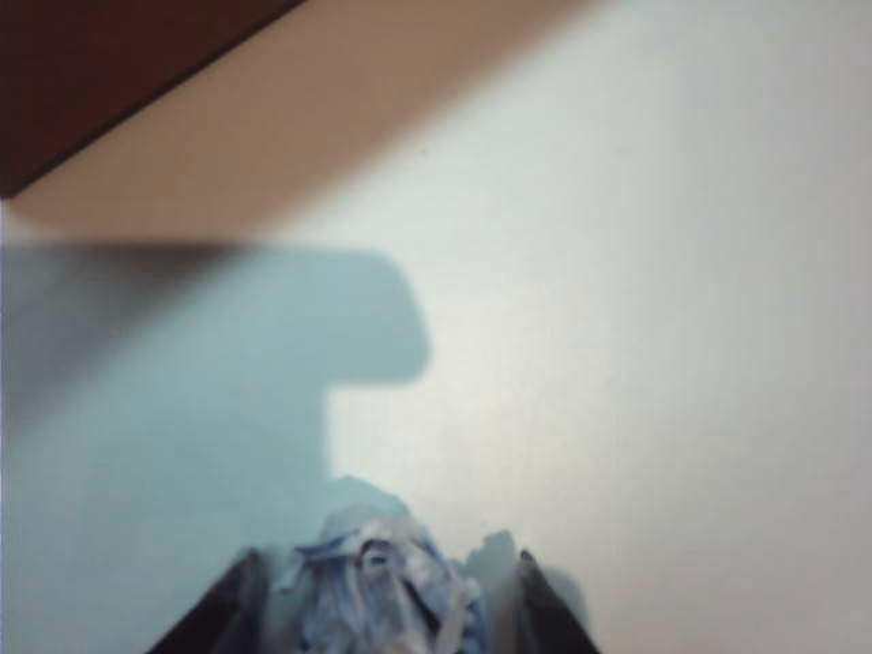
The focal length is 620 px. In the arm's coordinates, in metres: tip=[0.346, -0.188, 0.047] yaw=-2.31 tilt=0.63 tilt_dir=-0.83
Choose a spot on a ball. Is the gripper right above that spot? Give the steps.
Ball: at (378, 586)
Going straight down, the gripper lands at: (388, 560)
Error right in the image ≈ -0.002 m
Error up in the image ≈ -0.004 m
Image right, in the arm's axes = (cos(yaw), sin(yaw)) = (cos(-2.31), sin(-2.31)) = (-0.674, -0.739)
Image up, in the arm's axes = (-sin(yaw), cos(yaw)) = (0.739, -0.674)
Move = error right × image right + error up × image up = -0.002 × (-0.674, -0.739) + (-0.004) × (0.739, -0.674) = (-0.002, 0.004) m
Target = tip + move = (0.346, -0.188) + (-0.002, 0.004) = (0.344, -0.184) m
Distance to move = √((-0.002)² + 0.004²) = 0.004 m
Lined up (within 0.02 m)? 0.004 < 0.02, so yes
